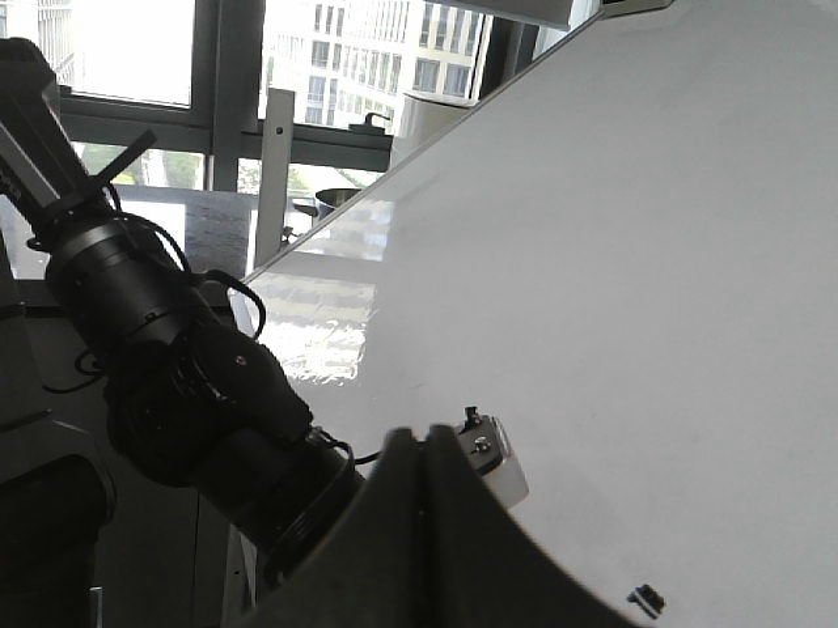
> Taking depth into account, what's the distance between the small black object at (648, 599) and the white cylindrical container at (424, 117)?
That's roughly 1.057 m.
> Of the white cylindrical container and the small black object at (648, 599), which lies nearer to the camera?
The small black object is in front.
